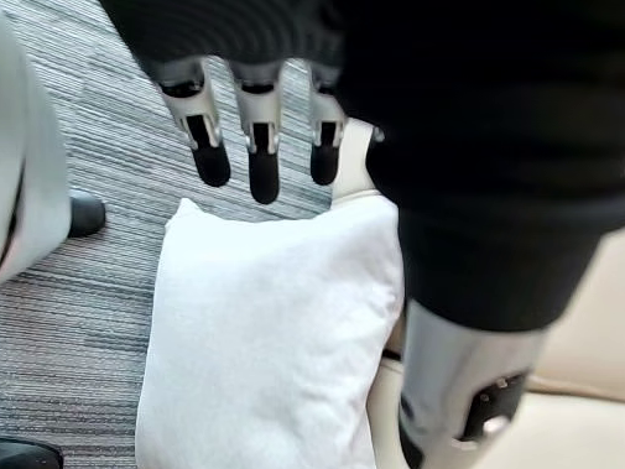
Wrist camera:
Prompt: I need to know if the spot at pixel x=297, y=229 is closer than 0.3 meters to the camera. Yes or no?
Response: No

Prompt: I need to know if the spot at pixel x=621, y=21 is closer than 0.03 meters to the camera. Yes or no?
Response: No

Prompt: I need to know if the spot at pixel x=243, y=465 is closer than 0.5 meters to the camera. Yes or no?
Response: Yes

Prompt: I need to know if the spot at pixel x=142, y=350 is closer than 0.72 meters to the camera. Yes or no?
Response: Yes

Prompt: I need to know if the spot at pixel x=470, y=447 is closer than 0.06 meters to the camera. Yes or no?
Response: No

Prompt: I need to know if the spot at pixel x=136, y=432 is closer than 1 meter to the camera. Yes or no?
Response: Yes

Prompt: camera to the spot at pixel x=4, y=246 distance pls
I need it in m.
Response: Around 0.211 meters

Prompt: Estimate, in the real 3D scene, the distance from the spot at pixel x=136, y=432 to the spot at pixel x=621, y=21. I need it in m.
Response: Around 0.568 meters

